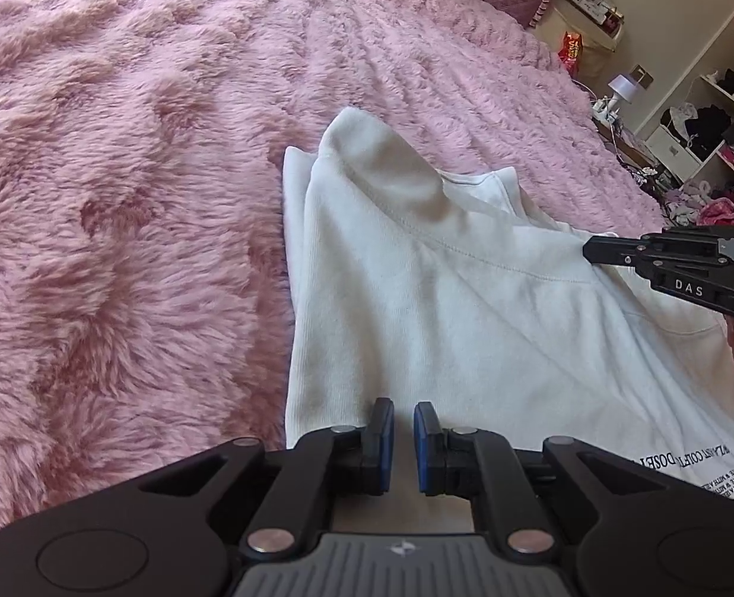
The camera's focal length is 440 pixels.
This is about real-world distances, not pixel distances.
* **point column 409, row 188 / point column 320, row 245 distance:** 8.3 cm
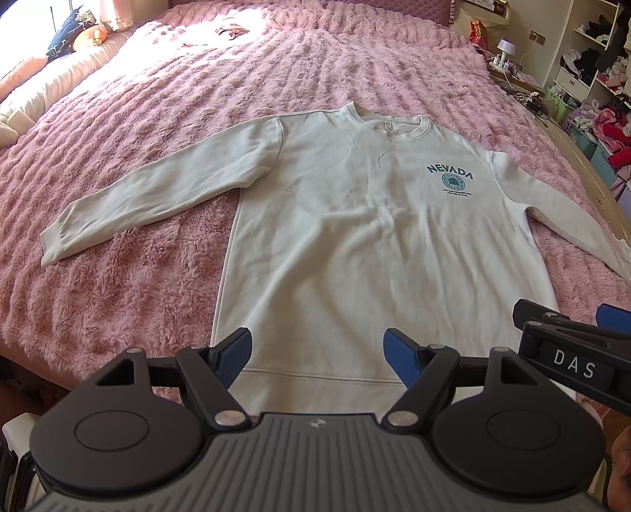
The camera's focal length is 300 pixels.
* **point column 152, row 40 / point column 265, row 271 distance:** 151.9 cm
